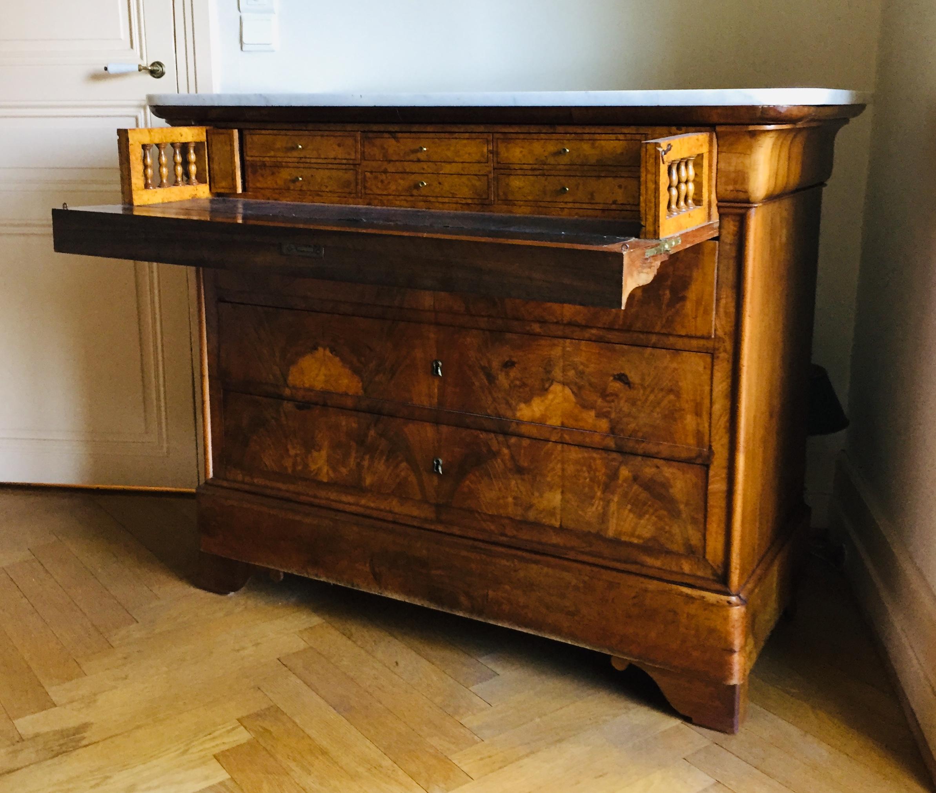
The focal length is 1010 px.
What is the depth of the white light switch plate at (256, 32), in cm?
259.8
